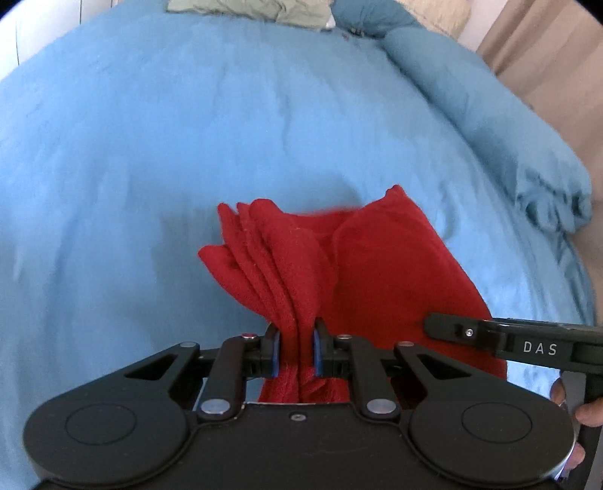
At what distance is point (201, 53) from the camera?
436 mm

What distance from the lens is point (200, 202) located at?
25.4 cm

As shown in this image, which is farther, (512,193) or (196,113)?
(512,193)

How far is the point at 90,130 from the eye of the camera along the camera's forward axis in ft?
0.848

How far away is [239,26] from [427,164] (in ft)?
2.219

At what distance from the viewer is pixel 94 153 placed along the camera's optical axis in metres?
0.245

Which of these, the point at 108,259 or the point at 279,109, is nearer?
the point at 108,259

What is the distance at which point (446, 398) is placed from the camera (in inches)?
2.35

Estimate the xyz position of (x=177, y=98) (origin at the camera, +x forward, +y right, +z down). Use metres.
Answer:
(0.334, -0.179, -0.243)

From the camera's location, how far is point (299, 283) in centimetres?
15.0

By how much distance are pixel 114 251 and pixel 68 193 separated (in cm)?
10.4

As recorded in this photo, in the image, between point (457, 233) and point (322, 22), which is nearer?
point (457, 233)

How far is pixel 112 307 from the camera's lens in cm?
18.2

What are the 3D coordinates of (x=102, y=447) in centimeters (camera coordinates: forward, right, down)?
(3.8, -4.1, 3.8)

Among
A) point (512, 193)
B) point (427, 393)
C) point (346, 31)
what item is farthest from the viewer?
point (346, 31)

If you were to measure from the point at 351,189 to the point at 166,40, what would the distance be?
58.1 cm

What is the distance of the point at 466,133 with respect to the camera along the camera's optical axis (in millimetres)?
545

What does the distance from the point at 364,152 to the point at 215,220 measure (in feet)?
0.827

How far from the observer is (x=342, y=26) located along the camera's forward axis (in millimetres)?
902

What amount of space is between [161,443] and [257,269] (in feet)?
0.398

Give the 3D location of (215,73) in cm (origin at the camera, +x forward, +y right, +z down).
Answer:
(40.0, -14.9, -33.7)

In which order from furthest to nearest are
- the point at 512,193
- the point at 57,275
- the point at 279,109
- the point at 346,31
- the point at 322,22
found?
1. the point at 346,31
2. the point at 322,22
3. the point at 512,193
4. the point at 279,109
5. the point at 57,275

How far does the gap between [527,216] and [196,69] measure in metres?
0.765
